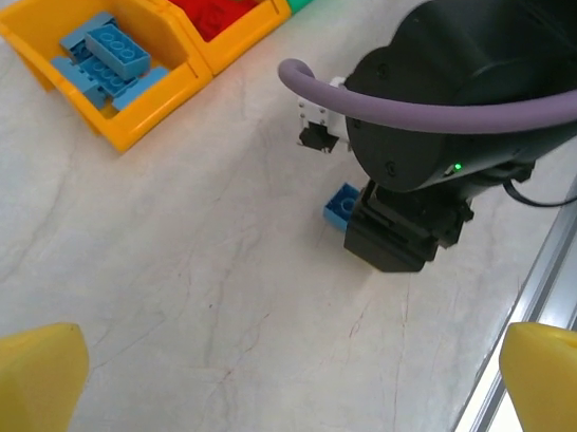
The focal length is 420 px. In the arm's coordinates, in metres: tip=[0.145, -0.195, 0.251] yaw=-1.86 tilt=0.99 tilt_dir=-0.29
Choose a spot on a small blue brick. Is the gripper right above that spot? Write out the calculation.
Small blue brick: pixel (107, 41)
Where the gripper would land: (296, 403)
Offset right in the image ≈ -0.183 m
Offset up in the image ≈ 0.322 m
Image right, in the arm's axes = (cos(yaw), sin(yaw)) = (cos(-1.86), sin(-1.86)) = (-0.285, -0.958)
Image up, in the arm's axes = (-sin(yaw), cos(yaw)) = (0.958, -0.285)
Move = offset right × image right + offset up × image up = -0.183 × (-0.285, -0.958) + 0.322 × (0.958, -0.285) = (0.361, 0.084) m
Target = tip + move = (0.145, -0.195) + (0.361, 0.084) = (0.506, -0.111) m
Distance to move = √(0.361² + 0.084²) = 0.371 m
Lined up (within 0.02 m)? 0.371 ≥ 0.02, so no
